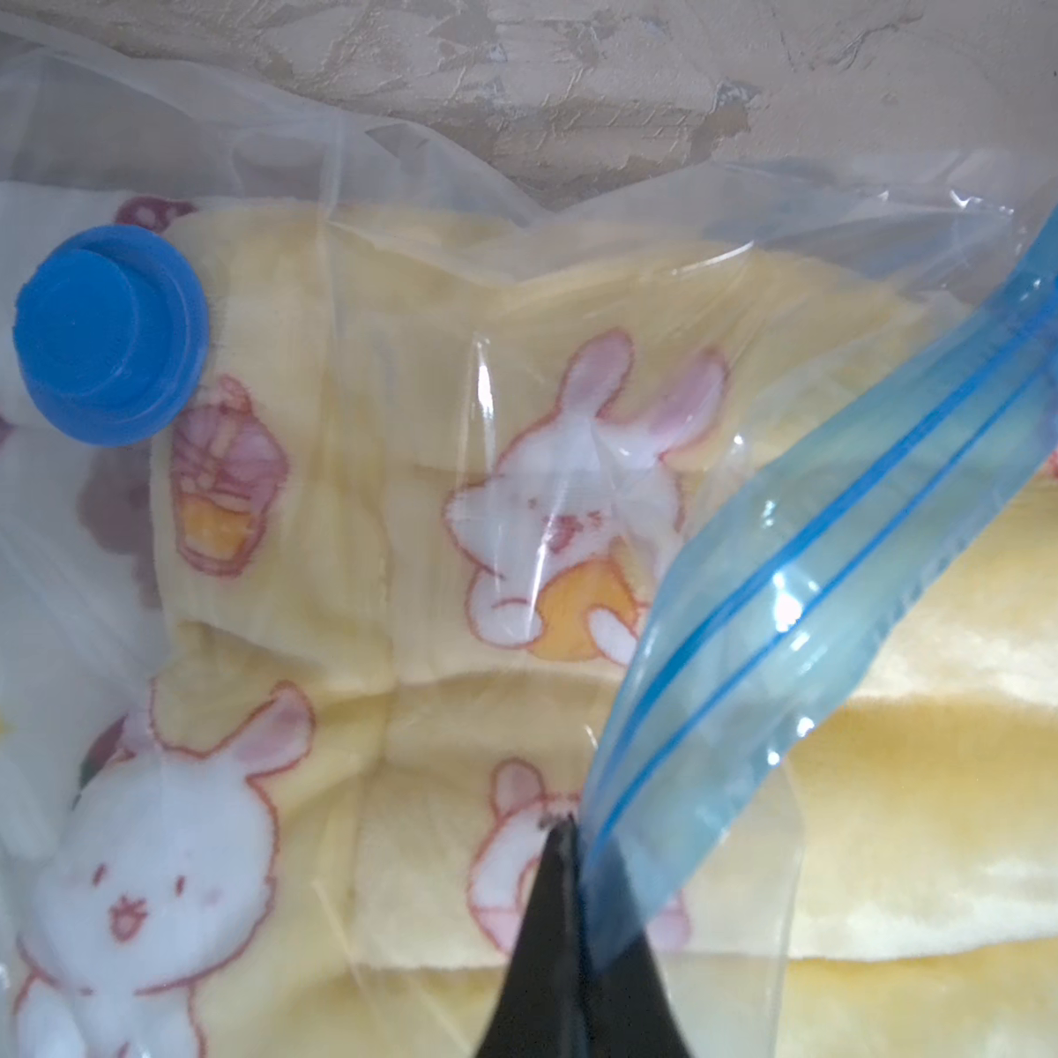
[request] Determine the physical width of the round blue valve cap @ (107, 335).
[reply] 6.2 centimeters
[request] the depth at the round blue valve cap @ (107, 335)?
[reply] 17.3 centimeters
